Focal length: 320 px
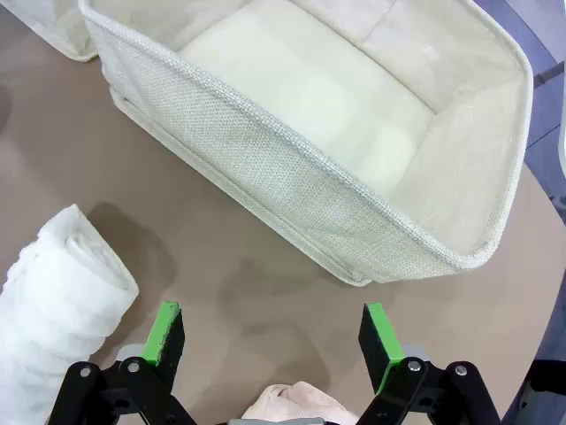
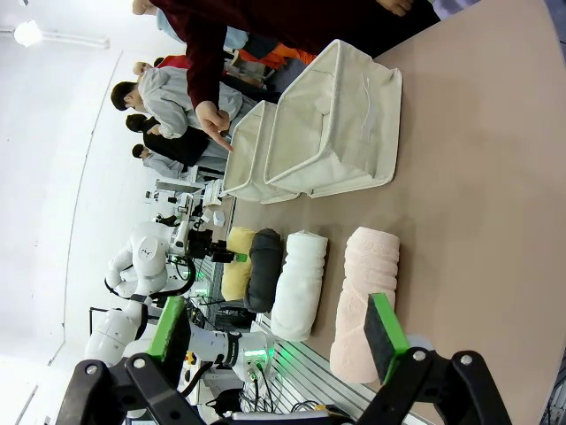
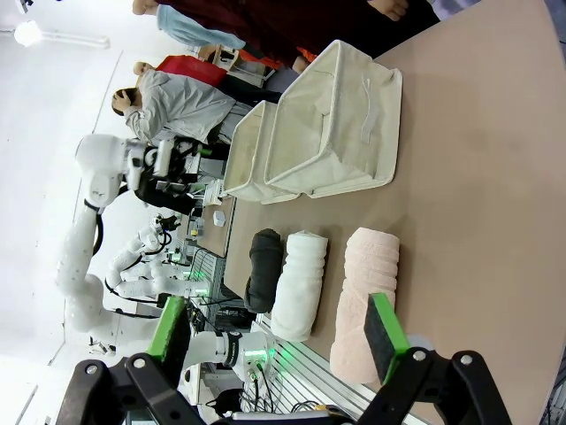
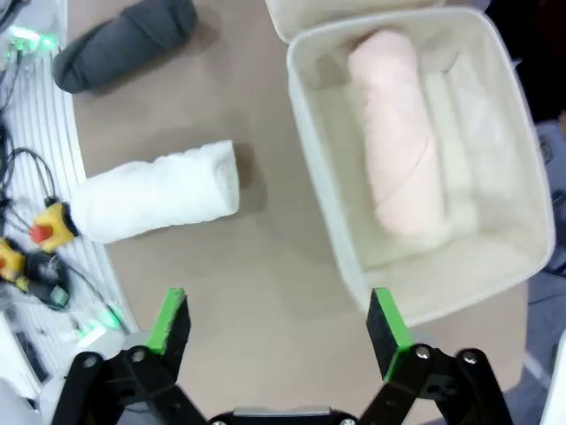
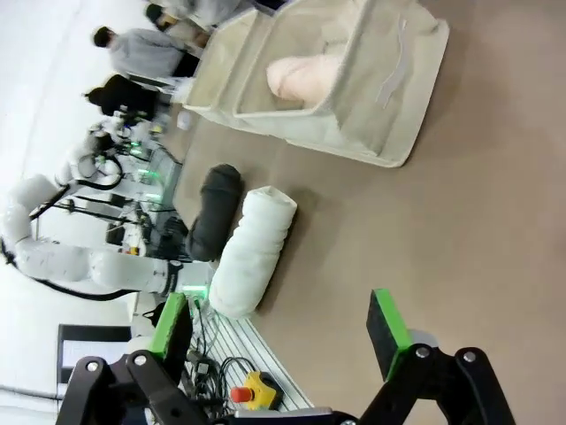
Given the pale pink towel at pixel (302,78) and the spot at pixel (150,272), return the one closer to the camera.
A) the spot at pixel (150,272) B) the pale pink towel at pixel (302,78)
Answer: B
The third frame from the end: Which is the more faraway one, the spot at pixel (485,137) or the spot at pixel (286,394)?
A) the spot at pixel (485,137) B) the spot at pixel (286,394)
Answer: B
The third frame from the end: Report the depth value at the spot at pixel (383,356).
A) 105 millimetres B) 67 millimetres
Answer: A
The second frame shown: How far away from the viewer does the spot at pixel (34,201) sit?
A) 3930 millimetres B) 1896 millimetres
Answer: A
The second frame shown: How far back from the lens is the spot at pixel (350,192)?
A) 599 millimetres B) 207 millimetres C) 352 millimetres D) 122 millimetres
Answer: A
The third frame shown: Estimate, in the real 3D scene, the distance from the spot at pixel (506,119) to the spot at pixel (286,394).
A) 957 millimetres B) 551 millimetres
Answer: A
